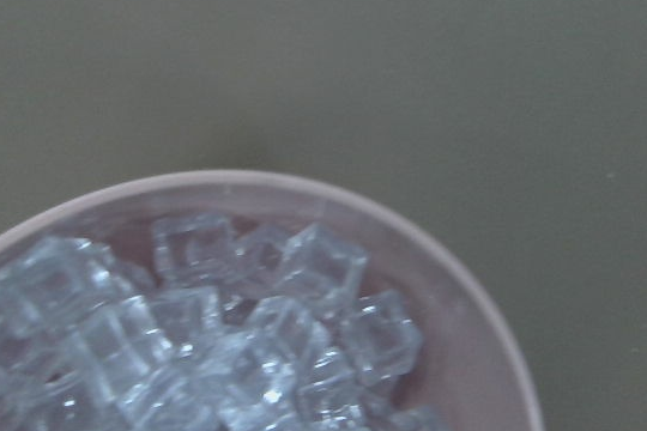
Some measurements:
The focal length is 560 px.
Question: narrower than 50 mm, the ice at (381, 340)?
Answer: yep

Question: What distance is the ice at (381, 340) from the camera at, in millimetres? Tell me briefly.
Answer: It's 199 mm away.

